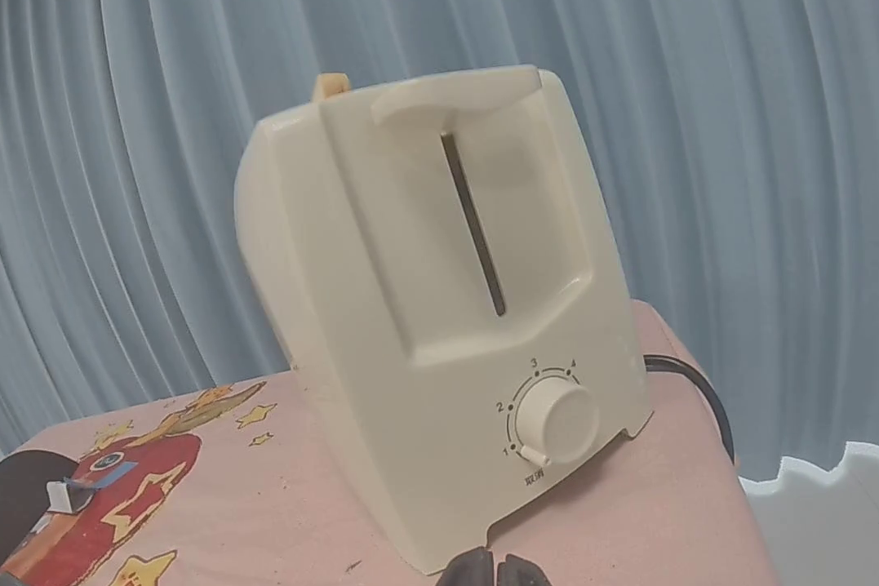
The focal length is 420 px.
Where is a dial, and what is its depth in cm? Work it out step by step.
Location: (557, 413)
Edge pixels: (556, 375), (556, 464)
Size in the image = 464 - 375 = 89 px
Physical size ≈ 3.0 cm
Depth = focal length × physical size / size in the image = 420 × 3.0 / 89 = 14.2 cm
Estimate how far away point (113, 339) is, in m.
1.15
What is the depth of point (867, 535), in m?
0.72
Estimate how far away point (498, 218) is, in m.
0.14
